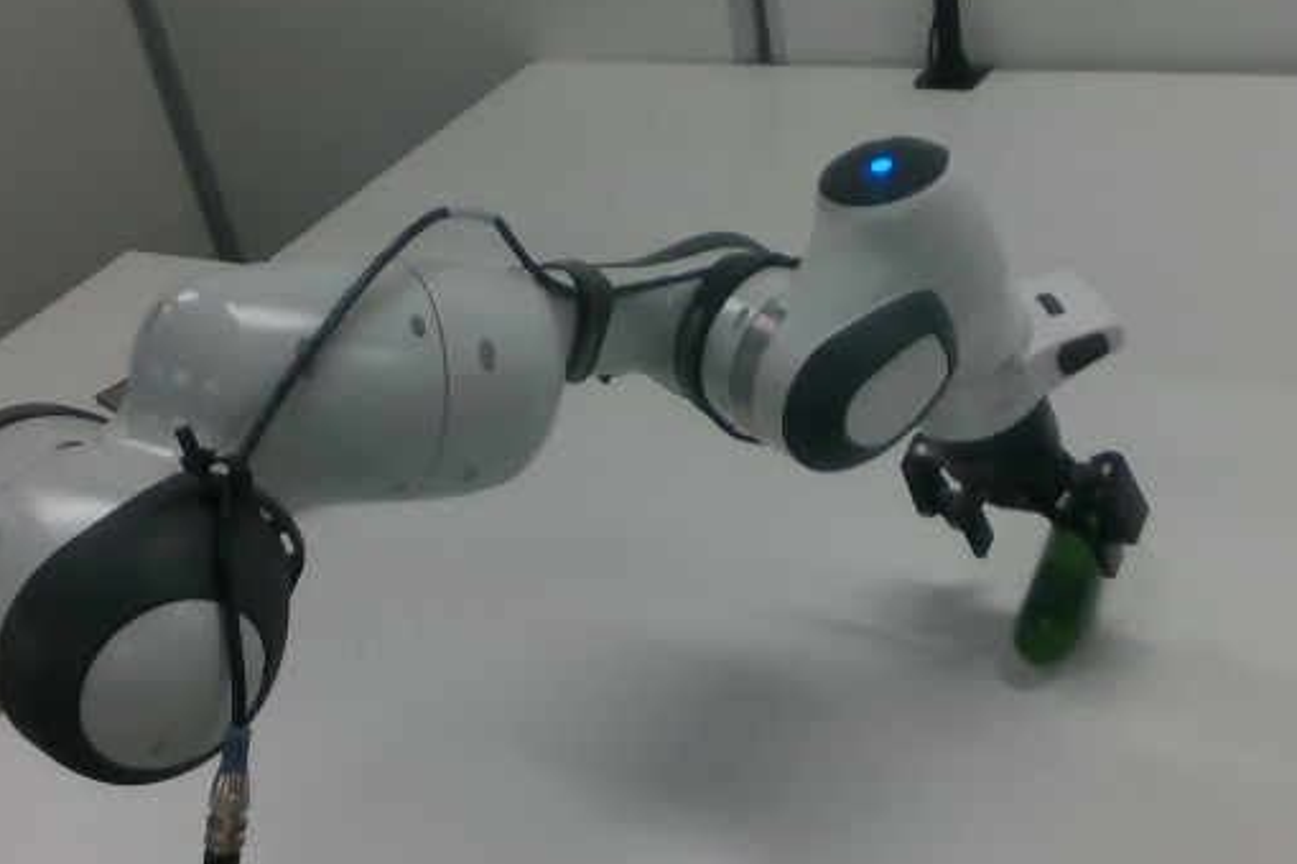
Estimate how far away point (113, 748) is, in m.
0.556
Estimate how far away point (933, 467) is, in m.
1.004
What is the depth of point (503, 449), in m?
0.675
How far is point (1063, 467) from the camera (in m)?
0.946
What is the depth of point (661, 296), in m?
0.863
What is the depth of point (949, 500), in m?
1.031
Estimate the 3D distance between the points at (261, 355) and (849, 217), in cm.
32.8
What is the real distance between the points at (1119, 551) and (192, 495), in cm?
62.5
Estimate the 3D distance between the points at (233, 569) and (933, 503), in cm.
57.3
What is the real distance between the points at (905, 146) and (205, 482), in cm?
42.0
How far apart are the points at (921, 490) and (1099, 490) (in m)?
0.130
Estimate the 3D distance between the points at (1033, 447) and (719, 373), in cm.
21.2
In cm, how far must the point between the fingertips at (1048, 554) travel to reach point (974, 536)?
4.9
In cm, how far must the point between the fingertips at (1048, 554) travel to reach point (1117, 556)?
5.8
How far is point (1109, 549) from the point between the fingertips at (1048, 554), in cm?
5.8
